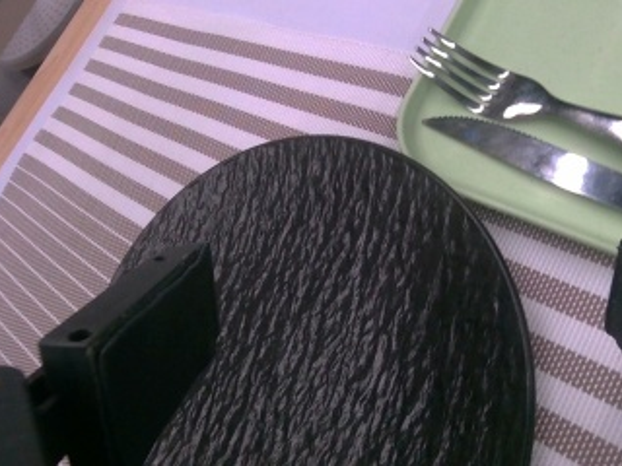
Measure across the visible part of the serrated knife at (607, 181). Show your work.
True span ≈ 1.3 cm
Edges: (599, 201), (612, 170)
Span in the image = √((612 − 599)² + (201 − 170)²) = 34 px
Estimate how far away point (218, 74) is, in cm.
27.3
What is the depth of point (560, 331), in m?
0.154
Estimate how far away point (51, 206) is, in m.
0.296
